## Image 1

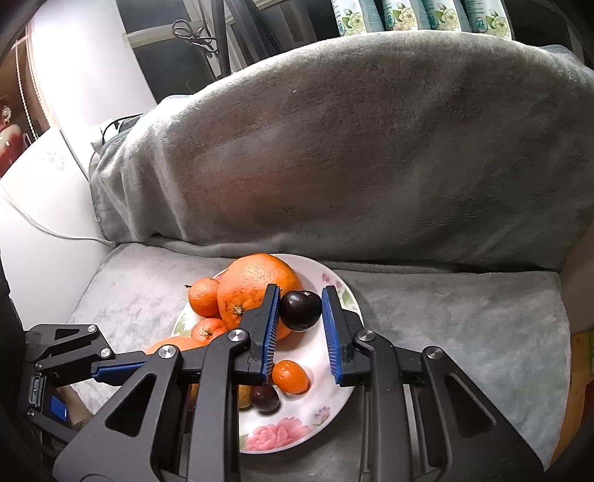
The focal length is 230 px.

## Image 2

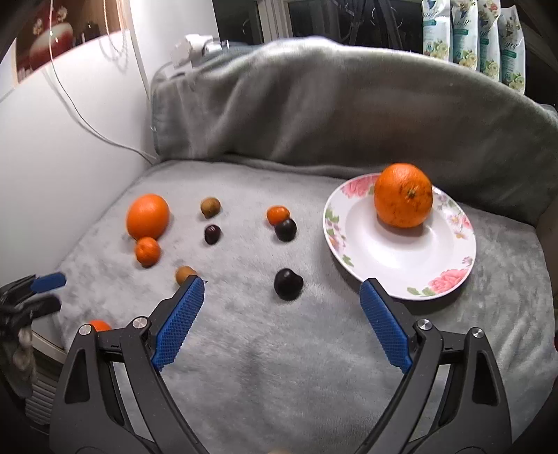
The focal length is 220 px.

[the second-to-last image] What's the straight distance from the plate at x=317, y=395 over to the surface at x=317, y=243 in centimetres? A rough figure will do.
Close to 14 centimeters.
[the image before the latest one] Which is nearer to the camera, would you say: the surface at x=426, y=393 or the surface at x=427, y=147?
The surface at x=426, y=393 is nearer.
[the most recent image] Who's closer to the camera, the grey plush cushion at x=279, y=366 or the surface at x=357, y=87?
It's the grey plush cushion at x=279, y=366.
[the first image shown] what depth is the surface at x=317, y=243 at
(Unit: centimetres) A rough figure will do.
It's about 23 centimeters away.
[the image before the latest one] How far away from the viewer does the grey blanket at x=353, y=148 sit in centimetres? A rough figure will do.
14 centimeters, roughly.
